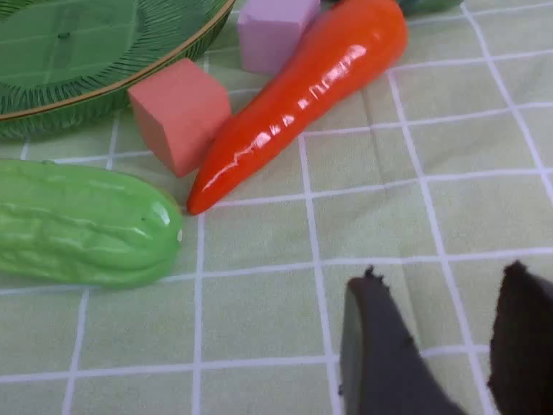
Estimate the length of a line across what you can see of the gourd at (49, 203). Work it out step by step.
Real size ≈ 4.7 cm
Edge pixels: (41, 278), (54, 162)
Size in pixels = √((54 − 41)² + (278 − 162)²) = 117 px
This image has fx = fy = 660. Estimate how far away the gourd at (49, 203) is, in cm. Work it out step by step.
Distance from the camera = focal length × real size / size in pixels = 660 × 4.7 / 117 = 26.5 cm
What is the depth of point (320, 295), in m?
0.252
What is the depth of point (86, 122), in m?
0.355
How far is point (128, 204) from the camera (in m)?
0.251
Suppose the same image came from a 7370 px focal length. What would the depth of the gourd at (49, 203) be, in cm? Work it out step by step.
Distance from the camera = focal length × real size / size in pixels = 7370 × 4.7 / 117 = 296.1 cm
